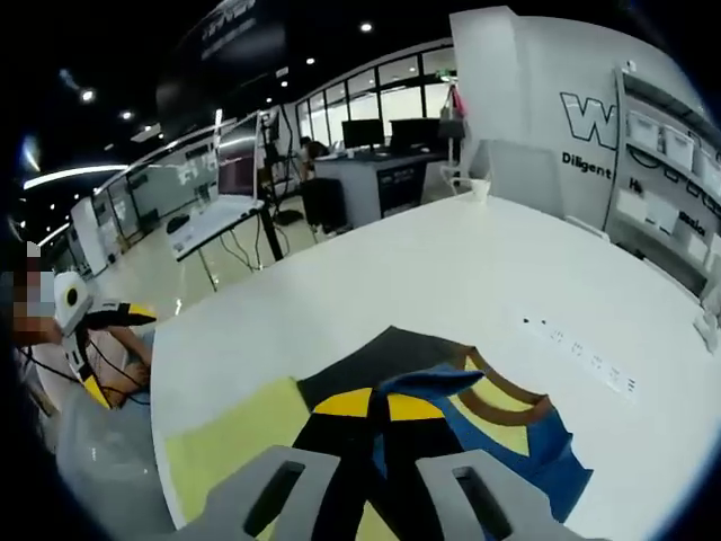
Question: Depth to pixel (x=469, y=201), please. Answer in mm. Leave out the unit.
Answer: 786

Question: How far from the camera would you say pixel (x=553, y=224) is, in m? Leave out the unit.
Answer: 0.603

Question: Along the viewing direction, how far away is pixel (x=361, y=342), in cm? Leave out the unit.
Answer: 32.3

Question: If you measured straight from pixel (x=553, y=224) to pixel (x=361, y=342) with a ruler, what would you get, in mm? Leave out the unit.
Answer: 720

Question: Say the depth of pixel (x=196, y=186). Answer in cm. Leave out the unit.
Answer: 438.5

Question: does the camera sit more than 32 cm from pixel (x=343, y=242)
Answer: yes

